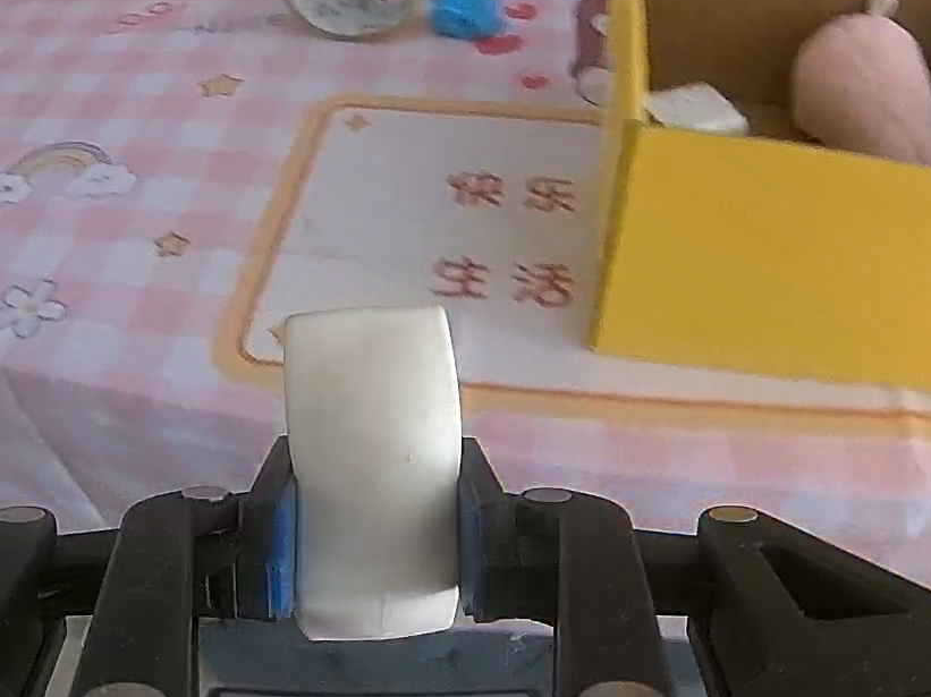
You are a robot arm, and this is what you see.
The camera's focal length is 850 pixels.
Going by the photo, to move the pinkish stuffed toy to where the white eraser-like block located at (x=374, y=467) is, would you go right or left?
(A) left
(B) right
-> (A)
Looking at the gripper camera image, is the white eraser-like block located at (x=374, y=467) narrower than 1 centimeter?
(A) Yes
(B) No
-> (B)
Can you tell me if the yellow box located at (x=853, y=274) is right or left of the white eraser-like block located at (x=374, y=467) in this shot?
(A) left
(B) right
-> (B)
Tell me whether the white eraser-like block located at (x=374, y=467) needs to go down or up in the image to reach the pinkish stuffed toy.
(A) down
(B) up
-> (B)
